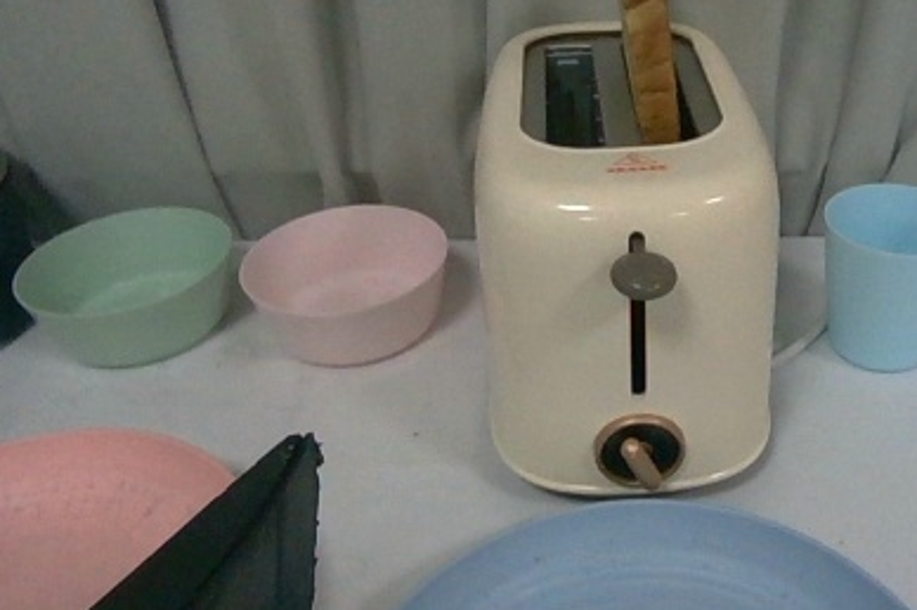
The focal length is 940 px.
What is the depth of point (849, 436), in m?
0.457
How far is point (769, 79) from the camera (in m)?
0.521
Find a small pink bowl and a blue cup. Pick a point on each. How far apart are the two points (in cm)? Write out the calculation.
Small pink bowl: pixel (343, 277), depth: about 57.4 cm
Blue cup: pixel (911, 235), depth: about 50.3 cm
Difference across the image: about 32.3 cm
Depth difference = 57.4 - 50.3 = 7.1 cm
Distance = sqrt(difference across the image^2 + depth difference^2) = sqrt(32.3^2 + 7.1^2) = 33.1 cm
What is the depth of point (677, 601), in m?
0.370
